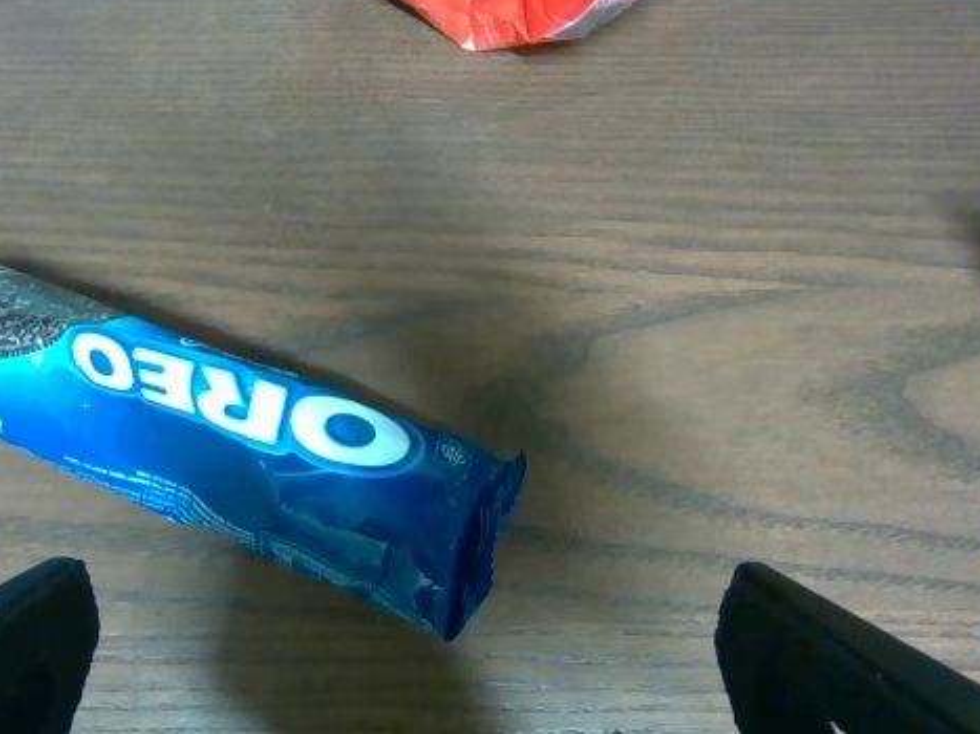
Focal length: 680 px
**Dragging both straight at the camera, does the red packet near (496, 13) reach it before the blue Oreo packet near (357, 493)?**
No

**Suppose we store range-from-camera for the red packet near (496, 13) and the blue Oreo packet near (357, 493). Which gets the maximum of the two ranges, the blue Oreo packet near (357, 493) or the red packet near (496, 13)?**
The red packet

